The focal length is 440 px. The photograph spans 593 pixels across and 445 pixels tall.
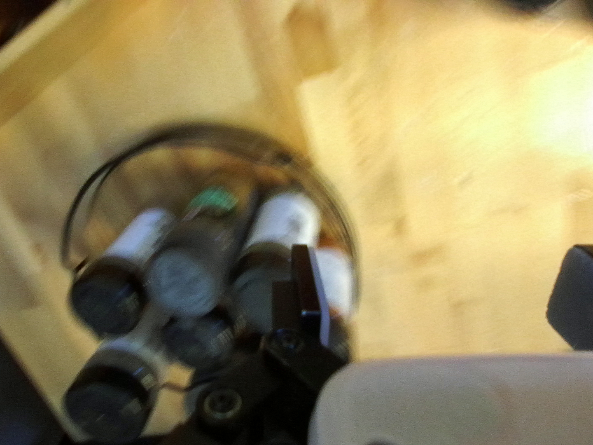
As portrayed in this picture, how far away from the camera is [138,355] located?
27.5 centimetres

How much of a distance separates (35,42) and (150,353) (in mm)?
200

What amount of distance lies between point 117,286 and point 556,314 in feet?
0.68

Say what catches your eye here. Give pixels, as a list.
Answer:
- round wire basket (209, 127)

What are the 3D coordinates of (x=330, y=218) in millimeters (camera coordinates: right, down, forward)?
(25, -2, 329)

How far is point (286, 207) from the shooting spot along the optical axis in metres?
0.28

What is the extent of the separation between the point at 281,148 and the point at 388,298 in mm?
162

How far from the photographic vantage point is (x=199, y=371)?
0.853 feet

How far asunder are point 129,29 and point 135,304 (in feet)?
0.64

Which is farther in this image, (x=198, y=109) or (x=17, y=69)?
(x=198, y=109)

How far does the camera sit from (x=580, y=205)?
0.33 meters

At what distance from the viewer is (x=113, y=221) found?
1.119 feet

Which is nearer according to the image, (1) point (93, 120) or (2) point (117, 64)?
(2) point (117, 64)

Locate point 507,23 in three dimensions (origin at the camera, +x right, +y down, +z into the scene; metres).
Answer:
(0.128, -0.122, 0.282)

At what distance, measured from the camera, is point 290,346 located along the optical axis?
10.4cm

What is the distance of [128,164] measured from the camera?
31.9 centimetres

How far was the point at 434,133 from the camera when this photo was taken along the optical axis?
1.038 feet

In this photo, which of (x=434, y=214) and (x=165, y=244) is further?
(x=434, y=214)
